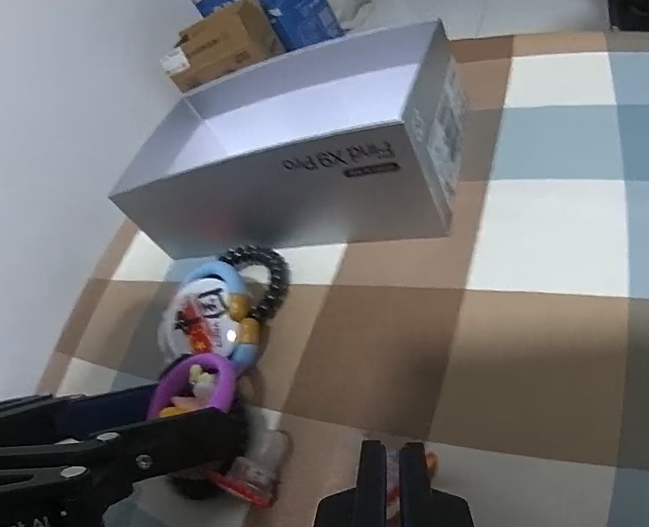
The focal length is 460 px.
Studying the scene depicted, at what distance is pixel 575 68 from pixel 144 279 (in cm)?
30.7

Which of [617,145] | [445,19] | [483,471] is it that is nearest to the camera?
[483,471]

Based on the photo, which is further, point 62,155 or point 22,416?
point 62,155

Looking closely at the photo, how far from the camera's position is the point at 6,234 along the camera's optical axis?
876mm

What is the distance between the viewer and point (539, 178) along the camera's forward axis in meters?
0.195

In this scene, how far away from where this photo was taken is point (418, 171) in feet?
0.569

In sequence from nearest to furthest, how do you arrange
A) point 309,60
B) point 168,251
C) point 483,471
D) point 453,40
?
1. point 483,471
2. point 309,60
3. point 168,251
4. point 453,40

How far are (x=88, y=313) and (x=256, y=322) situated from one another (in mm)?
174

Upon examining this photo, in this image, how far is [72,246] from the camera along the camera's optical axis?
3.365ft

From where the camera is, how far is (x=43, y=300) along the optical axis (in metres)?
0.961

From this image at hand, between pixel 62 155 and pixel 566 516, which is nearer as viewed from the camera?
pixel 566 516

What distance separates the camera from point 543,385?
0.138m

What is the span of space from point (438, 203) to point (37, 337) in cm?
107.2

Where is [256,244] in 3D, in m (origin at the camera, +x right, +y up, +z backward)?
(-0.037, 0.011, -0.253)

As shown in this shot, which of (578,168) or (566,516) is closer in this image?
(566,516)

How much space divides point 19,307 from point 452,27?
138.5 centimetres

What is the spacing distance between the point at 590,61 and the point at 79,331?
0.390 meters

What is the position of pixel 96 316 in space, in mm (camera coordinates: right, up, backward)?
(-165, -32, -302)

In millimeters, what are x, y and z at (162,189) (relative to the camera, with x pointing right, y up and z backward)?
(-87, 41, -234)

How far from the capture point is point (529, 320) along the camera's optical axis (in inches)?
6.14

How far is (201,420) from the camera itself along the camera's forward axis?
0.151m

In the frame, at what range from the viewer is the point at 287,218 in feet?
0.738

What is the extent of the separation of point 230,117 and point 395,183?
17.3 centimetres
